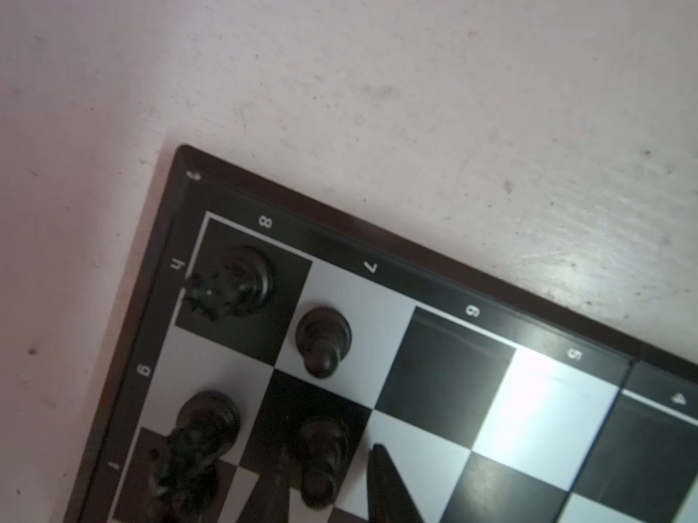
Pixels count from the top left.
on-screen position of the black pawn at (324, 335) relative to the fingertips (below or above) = Above.
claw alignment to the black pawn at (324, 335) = 1 mm right, 35 mm up.
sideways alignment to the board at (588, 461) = 80 mm right.
